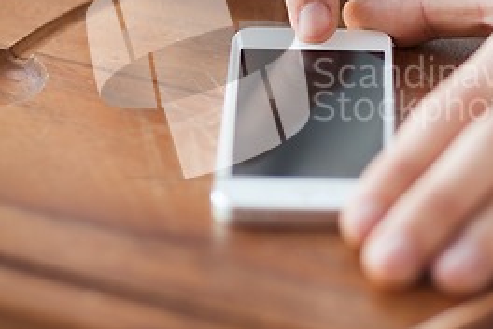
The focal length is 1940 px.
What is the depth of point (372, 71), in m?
0.740
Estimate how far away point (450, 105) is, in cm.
66.8
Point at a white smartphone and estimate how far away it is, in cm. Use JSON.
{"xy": [299, 124], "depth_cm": 70.4}
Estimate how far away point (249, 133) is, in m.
0.697
